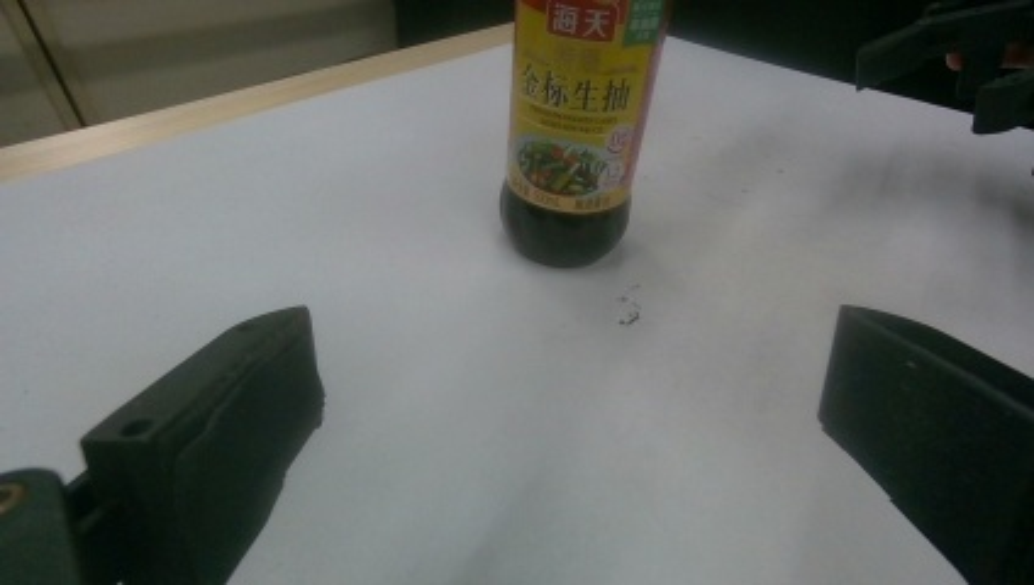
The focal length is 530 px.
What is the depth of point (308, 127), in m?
0.365
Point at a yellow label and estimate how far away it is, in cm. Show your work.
Pixel: (584, 130)
Opposite edges: (513, 102), (647, 108)
Size in the image = sqrt((647 - 513)^2 + (108 - 102)^2) = 134 px
True size ≈ 5.5 cm
Distance = focal length * true size / size in the image = 530 * 5.5 / 134 = 21.8 cm
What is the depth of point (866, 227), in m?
0.316
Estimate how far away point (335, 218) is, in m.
0.286
